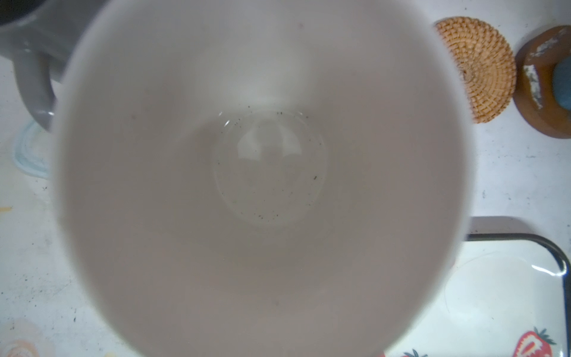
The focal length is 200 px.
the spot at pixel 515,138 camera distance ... 21 centimeters.
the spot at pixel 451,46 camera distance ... 21 centimeters.
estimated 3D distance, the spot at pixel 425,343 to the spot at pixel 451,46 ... 28 centimeters.
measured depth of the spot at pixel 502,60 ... 21 centimeters.
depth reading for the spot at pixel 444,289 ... 20 centimeters.
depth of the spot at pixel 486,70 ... 21 centimeters.
